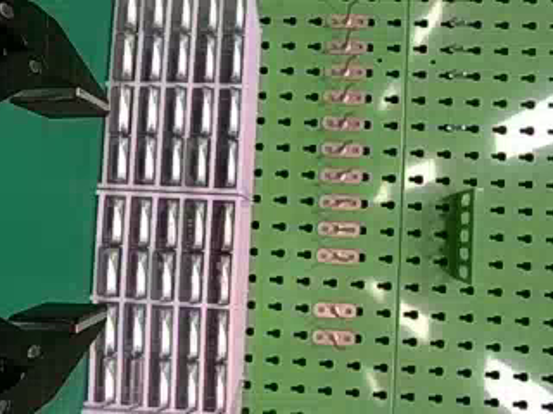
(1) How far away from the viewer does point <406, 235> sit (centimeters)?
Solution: 68.9 centimeters
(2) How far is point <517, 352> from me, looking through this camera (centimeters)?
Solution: 66.6 centimeters
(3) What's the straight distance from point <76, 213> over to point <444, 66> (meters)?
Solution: 0.680 meters
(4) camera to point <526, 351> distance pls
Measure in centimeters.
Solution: 67.4 centimeters
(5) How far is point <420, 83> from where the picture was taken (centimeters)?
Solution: 70.3 centimeters
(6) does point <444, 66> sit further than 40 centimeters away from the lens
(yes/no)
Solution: yes
